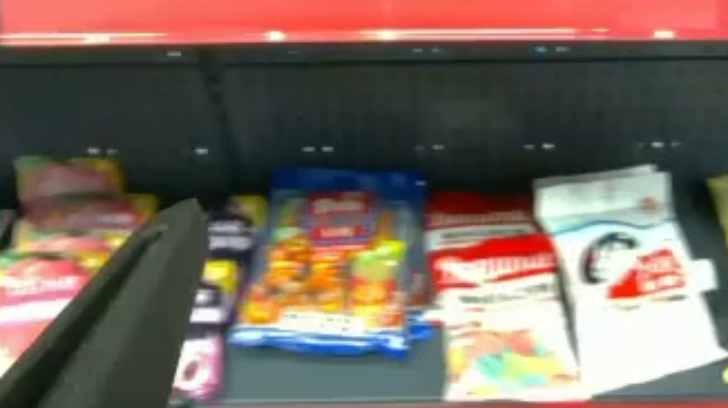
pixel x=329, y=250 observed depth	0.74 m
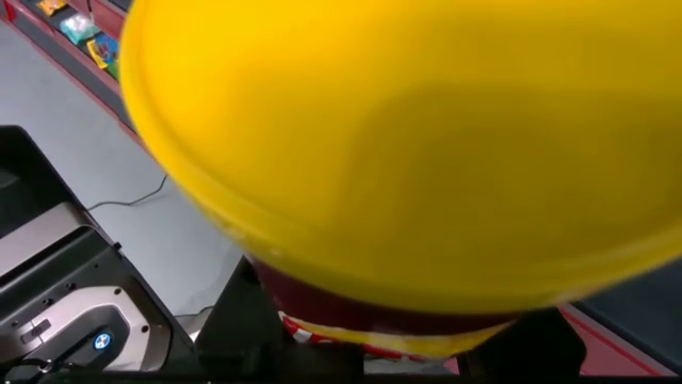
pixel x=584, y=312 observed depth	0.23 m
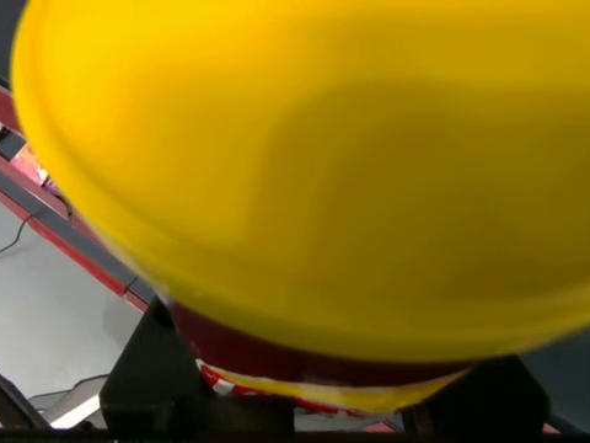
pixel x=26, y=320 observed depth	1.22 m
